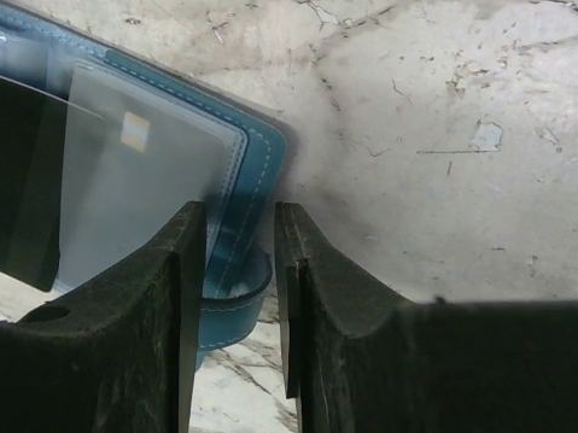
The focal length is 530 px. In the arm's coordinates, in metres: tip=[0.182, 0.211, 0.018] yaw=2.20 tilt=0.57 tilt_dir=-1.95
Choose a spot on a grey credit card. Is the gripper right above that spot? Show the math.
Grey credit card: pixel (157, 159)
Going straight down, the gripper lands at: (244, 209)
Gap right in the picture ≈ -0.026 m
Gap up in the picture ≈ 0.012 m
Picture right, in the arm's axes = (cos(yaw), sin(yaw)) = (cos(2.20), sin(2.20)) = (-0.589, 0.808)
Picture up, in the arm's axes = (-sin(yaw), cos(yaw)) = (-0.808, -0.589)
Move = gap right · picture right + gap up · picture up = -0.026 · (-0.589, 0.808) + 0.012 · (-0.808, -0.589) = (0.006, -0.028) m
Goal = tip + move = (0.182, 0.211) + (0.006, -0.028) = (0.188, 0.183) m
Length of the move = √(0.006² + (-0.028)²) = 0.029 m
Lined up (within 0.02 m)? 0.029 ≥ 0.02, so no
